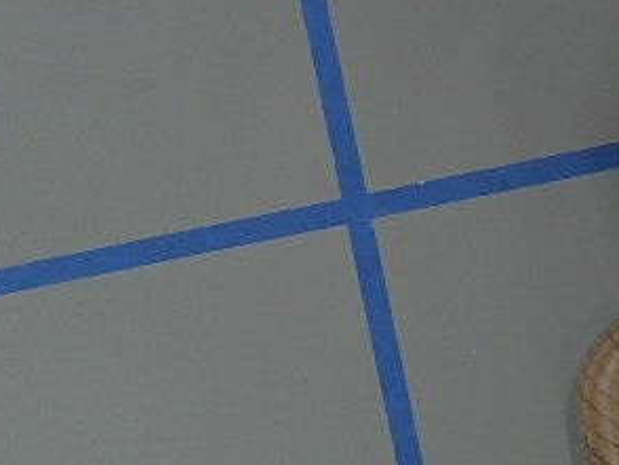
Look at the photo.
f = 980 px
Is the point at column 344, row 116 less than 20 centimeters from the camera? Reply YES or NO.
NO
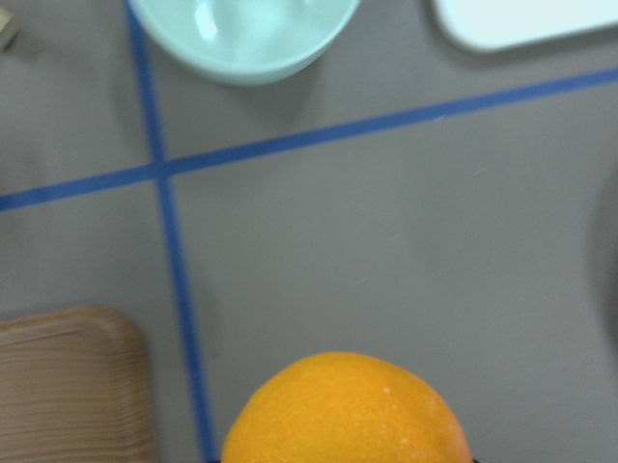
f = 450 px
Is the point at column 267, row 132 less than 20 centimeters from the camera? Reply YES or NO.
NO
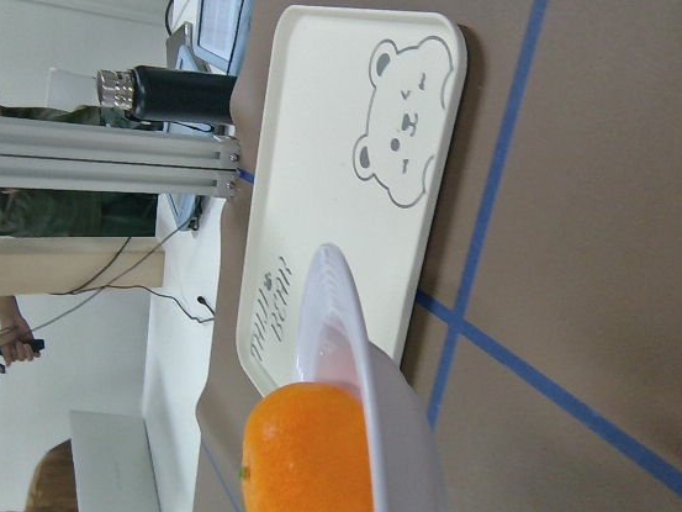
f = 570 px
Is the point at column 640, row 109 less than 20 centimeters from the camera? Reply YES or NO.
NO
